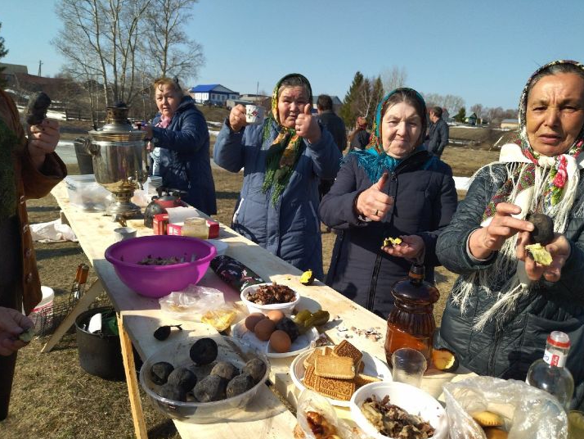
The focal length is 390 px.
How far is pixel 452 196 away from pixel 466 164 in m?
15.6

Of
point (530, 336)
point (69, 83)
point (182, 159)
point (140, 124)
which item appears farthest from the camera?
point (69, 83)

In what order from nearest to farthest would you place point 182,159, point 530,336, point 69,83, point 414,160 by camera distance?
point 530,336 → point 414,160 → point 182,159 → point 69,83

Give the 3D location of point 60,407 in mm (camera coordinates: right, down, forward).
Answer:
(-1485, 1206, 2474)

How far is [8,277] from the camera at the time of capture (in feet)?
5.65

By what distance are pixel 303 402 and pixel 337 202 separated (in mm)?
1106

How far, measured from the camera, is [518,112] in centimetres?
150

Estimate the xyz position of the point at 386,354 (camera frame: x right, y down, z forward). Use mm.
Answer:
(326, 464, 1327)

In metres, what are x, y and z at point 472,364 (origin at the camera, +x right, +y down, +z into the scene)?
(0.69, 0.55, 1.48)

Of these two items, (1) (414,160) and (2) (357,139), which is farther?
(2) (357,139)

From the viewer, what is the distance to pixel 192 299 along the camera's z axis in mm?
1652

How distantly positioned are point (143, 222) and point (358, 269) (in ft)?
5.75

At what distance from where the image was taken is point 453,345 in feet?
5.01

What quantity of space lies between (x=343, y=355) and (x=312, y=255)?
5.22ft

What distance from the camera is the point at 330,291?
1.89 m

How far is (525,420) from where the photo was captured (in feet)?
2.88

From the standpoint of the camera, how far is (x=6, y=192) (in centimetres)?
110

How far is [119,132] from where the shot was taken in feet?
8.67

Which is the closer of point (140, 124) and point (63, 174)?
point (63, 174)

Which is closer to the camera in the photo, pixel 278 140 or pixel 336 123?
pixel 278 140

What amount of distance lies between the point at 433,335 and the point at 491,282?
37cm

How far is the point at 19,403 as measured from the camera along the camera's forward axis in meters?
2.50

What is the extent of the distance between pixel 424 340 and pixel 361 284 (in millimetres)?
786
